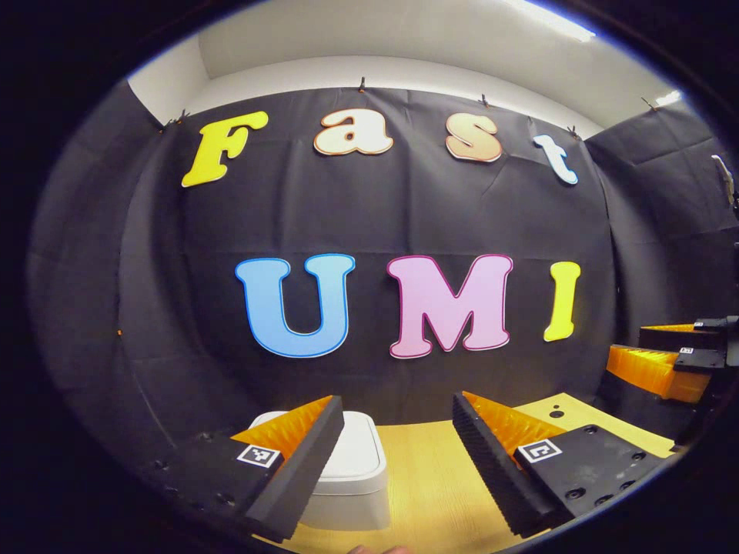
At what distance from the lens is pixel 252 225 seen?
2.155ft

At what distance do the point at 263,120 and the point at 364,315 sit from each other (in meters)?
0.84

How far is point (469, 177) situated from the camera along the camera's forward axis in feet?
2.14

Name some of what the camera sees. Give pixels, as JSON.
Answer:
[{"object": "wooden desk", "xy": [433, 485]}, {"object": "white garbage bin", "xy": [356, 470]}]

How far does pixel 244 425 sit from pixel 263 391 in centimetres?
23.1

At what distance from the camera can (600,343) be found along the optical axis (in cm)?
60.5

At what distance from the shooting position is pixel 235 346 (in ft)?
2.23

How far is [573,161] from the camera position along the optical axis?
2.054ft

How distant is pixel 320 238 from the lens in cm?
66.7

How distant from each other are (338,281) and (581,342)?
892 millimetres

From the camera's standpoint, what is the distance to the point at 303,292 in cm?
66.6

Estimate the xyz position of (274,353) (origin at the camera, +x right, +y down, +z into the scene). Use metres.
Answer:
(-0.292, 0.258, 0.675)

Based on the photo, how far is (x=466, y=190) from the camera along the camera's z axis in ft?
2.14

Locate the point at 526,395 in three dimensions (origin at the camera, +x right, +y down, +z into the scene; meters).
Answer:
(0.558, 0.493, 0.661)

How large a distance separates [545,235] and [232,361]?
1.12 m
